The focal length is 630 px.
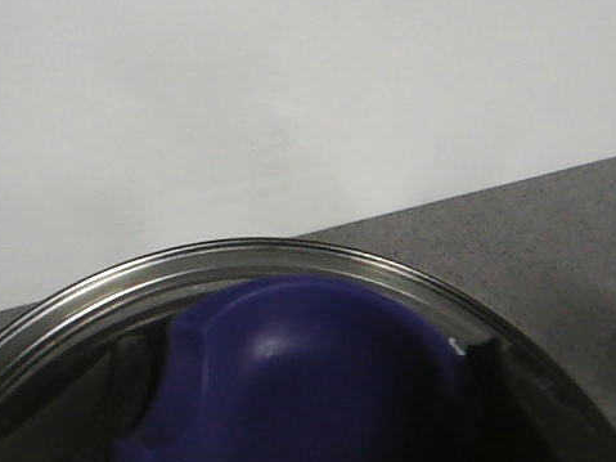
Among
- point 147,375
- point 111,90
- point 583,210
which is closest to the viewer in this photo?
point 147,375

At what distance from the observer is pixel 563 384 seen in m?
0.17

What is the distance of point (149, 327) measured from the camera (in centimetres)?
17.9

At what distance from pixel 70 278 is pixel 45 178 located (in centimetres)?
7.6

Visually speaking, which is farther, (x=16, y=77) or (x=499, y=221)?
(x=499, y=221)

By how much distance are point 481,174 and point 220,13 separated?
0.27m

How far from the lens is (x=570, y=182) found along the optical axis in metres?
0.54

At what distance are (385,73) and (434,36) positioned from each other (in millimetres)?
40

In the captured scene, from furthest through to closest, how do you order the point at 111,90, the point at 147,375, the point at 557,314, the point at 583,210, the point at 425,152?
the point at 583,210 → the point at 425,152 → the point at 557,314 → the point at 111,90 → the point at 147,375

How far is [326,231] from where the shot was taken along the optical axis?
0.47 m

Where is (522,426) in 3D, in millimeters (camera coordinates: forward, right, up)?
(87, 29, -26)

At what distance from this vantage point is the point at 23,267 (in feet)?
1.25

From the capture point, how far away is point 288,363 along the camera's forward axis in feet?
0.39

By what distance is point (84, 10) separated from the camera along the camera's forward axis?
308 mm

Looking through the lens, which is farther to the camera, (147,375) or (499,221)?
(499,221)

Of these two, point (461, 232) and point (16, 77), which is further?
point (461, 232)

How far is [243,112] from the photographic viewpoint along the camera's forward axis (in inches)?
15.05

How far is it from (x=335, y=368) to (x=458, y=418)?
0.02 m

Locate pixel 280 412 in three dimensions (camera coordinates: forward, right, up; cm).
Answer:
(11.2, -0.5, -3.2)

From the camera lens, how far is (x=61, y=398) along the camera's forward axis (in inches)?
3.52

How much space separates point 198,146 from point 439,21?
175 millimetres

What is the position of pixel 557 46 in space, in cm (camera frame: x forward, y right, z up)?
(46.6, 18.5, 13.6)

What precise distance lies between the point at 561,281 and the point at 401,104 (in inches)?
6.53
